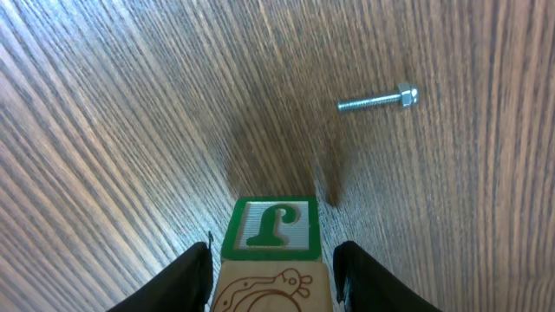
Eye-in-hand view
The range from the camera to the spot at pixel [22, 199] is 4 in.
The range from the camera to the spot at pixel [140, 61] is 3 in.
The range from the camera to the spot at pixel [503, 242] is 4 in.
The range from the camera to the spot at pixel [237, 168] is 4 in.
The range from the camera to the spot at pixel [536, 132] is 4 in.
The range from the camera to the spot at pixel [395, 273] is 5 in.
